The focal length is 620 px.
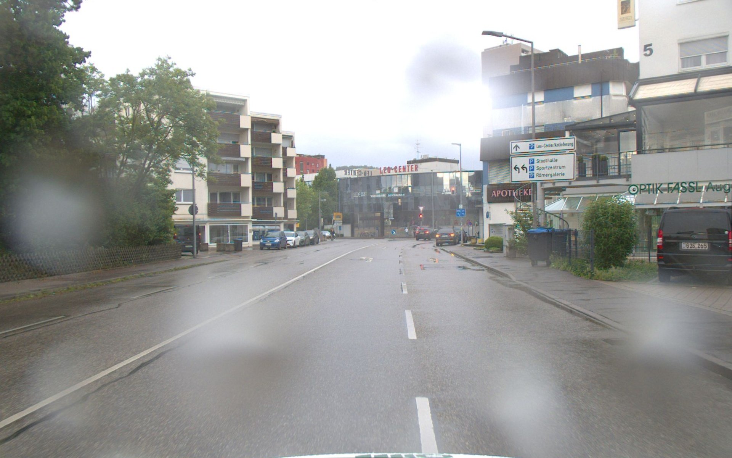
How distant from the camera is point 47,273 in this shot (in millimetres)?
20586

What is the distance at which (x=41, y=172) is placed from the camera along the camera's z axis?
1960 cm

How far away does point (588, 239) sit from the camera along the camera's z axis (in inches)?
744

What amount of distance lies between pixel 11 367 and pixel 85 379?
145 centimetres

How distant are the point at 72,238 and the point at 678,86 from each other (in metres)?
25.3

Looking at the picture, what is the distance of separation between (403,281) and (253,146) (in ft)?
190

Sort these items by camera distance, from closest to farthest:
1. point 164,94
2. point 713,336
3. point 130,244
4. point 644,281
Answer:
point 713,336
point 644,281
point 164,94
point 130,244

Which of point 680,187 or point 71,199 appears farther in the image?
point 680,187

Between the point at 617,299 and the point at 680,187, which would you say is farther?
the point at 680,187

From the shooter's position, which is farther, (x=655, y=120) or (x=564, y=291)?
(x=655, y=120)

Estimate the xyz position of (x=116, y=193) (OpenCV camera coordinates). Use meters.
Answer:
(-11.17, -1.32, 26.93)

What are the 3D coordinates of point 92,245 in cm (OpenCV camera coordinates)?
(-1182, 84, 2608)

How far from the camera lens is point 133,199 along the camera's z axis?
29.6m

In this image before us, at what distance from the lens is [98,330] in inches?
392

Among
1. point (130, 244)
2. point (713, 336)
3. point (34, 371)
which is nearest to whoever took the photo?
point (34, 371)

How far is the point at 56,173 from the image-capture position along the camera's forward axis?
19.6m

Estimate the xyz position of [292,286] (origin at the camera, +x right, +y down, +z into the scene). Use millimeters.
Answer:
(-2105, 1531, 16318)

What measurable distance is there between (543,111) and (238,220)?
30.3m

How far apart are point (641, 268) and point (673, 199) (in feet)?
28.0

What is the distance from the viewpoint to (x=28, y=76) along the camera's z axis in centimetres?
1977

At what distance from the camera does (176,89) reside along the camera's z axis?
27.7m

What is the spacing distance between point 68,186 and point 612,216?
1761cm

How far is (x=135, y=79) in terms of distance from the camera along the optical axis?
27.4m
